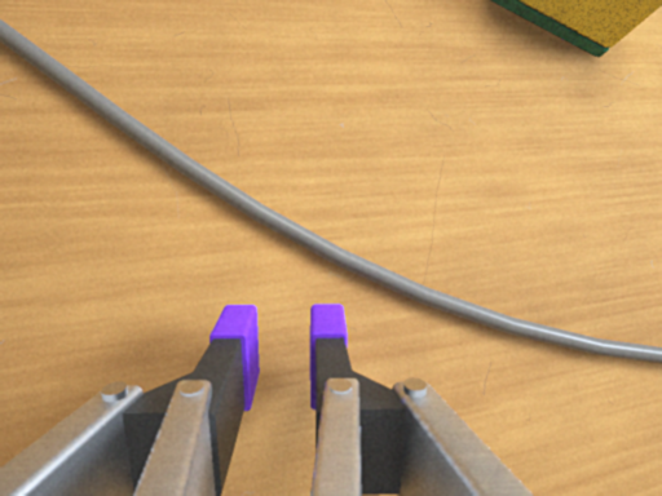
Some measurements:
Give the depth of pixel x=163, y=189 relative to the camera.

148 millimeters.

farther from camera: pixel x=566, y=224 than pixel x=272, y=186? Reply YES or NO.

YES.

Tell me the distance from the camera to pixel x=211, y=44.

167 millimeters.

How much deeper does pixel x=590, y=291 sit in the image than pixel x=194, y=271?

33 millimeters.

Find out if pixel x=348, y=251 is farther than 300 millimeters from the camera
Reply YES or NO.

NO.

